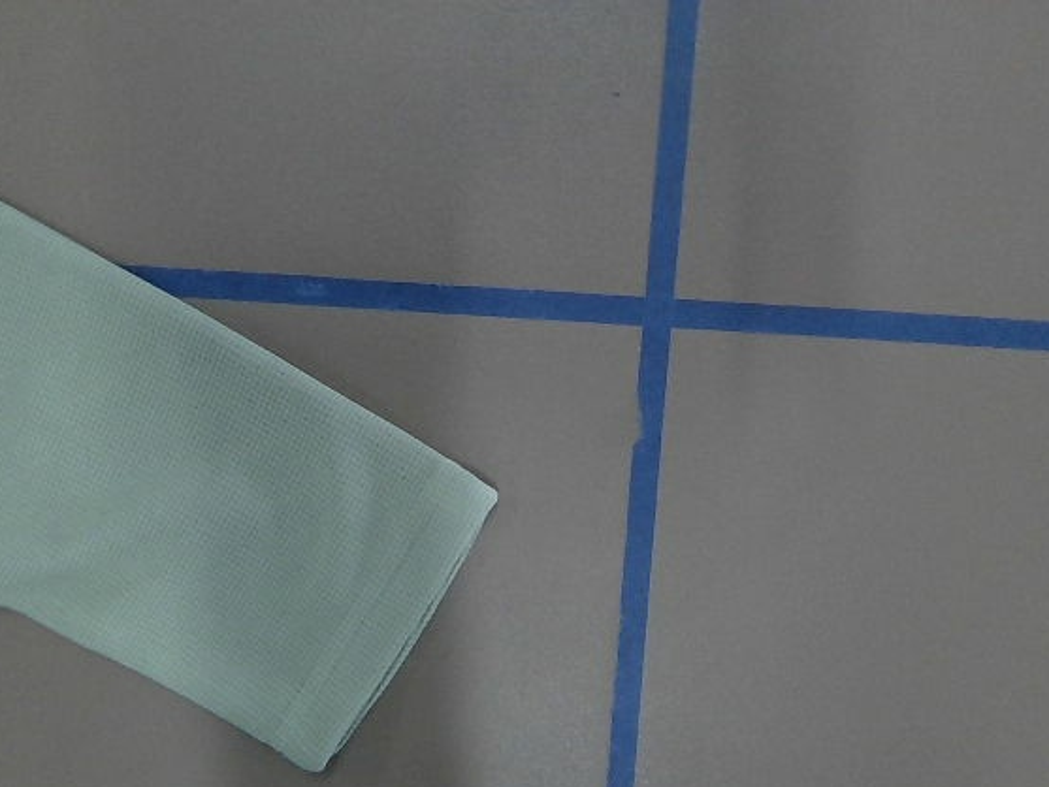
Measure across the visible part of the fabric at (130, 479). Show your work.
True size ~ 12.9 cm
Edge pixels: (50, 625), (216, 323)
Size in the image = sqrt((216 - 50)**2 + (625 - 323)**2) = 345 px
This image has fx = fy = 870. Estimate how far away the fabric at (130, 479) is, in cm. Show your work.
Depth = focal length * true size / size in the image = 870 * 12.9 / 345 = 32.5 cm
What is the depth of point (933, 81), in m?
0.288
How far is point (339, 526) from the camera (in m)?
0.313
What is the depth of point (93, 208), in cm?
30.3
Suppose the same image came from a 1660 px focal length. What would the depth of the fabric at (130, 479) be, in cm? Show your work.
Depth = focal length * true size / size in the image = 1660 * 12.9 / 345 = 62.1 cm
